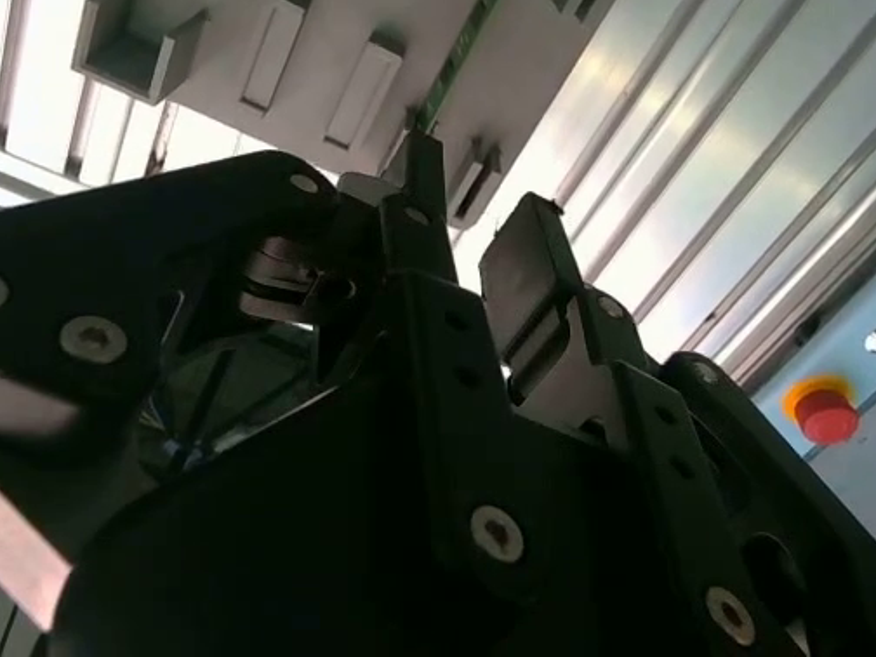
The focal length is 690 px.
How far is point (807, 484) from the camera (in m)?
0.10
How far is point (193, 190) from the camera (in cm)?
9.8
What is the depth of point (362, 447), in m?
0.08
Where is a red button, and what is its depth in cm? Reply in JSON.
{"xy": [826, 414], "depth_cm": 36.0}
